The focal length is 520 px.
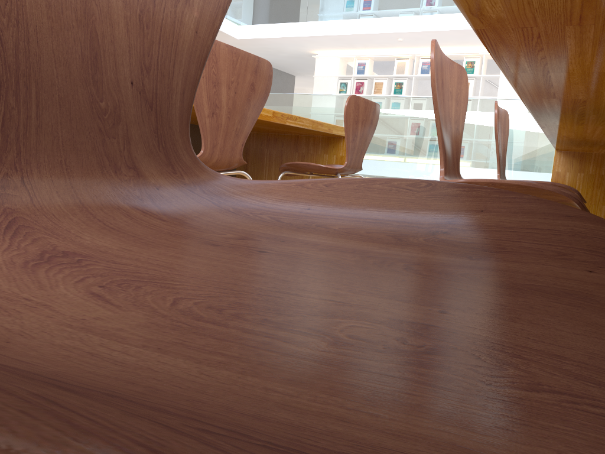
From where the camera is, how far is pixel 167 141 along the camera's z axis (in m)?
0.33

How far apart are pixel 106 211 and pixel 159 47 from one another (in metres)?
0.12

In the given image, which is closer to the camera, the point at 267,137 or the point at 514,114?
the point at 514,114

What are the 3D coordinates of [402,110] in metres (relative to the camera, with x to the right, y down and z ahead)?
(0.55, -0.64, 2.88)

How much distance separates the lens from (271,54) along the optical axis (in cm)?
988

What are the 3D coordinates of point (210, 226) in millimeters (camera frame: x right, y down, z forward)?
(-52, 0, 297)

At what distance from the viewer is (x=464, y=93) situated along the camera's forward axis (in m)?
1.40

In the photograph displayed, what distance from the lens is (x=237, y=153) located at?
1.52 metres

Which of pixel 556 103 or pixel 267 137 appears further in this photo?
pixel 267 137

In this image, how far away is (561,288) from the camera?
0.68ft

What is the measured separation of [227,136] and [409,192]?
1.13m

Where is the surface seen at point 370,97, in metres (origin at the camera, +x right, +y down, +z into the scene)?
(0.38, -0.72, 2.94)

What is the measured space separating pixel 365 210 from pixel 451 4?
7817 mm

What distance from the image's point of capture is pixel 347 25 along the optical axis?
787 centimetres

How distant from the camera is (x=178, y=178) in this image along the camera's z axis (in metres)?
0.34

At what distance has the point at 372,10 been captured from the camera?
7.78 m

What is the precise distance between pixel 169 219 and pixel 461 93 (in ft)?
4.08

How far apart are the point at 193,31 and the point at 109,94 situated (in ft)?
0.30

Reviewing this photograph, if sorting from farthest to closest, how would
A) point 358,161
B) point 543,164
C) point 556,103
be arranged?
point 543,164, point 358,161, point 556,103

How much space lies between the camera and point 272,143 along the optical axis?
10.2 feet

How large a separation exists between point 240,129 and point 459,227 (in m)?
1.23

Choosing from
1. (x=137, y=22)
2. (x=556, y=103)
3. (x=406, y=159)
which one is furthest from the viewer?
(x=406, y=159)
